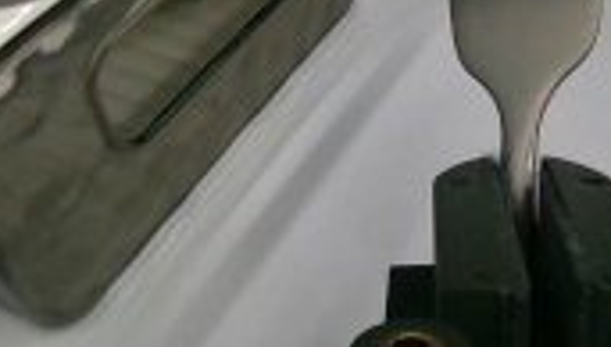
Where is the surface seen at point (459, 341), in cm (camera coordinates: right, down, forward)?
(1.4, 1.6, 7.1)

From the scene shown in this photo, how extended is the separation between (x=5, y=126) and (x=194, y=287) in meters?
0.066

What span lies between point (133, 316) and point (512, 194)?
130mm

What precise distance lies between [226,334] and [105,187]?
0.150 ft

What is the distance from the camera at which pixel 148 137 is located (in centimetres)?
20.1

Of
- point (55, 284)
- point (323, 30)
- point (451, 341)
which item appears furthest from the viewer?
point (323, 30)

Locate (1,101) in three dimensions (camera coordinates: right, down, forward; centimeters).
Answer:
(-5.6, -1.4, 16.0)

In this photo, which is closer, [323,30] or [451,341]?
[451,341]

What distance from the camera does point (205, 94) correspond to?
217mm

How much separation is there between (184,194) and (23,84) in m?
0.070

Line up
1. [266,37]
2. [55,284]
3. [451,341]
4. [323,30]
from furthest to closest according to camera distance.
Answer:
[323,30]
[266,37]
[55,284]
[451,341]

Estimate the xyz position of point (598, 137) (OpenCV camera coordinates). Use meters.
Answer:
(0.089, -0.011, 0.224)

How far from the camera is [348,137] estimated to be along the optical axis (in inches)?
9.30

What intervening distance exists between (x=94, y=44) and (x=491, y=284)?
12.1 cm

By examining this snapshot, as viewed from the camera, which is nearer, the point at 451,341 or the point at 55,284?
the point at 451,341

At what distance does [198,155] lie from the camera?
0.225m

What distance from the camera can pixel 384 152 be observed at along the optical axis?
23.0 cm

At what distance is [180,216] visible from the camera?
8.85 inches

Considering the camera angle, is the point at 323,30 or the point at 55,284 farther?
the point at 323,30

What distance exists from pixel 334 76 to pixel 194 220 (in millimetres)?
66

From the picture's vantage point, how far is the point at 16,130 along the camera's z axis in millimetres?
166

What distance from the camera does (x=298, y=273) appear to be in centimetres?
20.8

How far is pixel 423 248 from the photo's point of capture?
20.7 cm
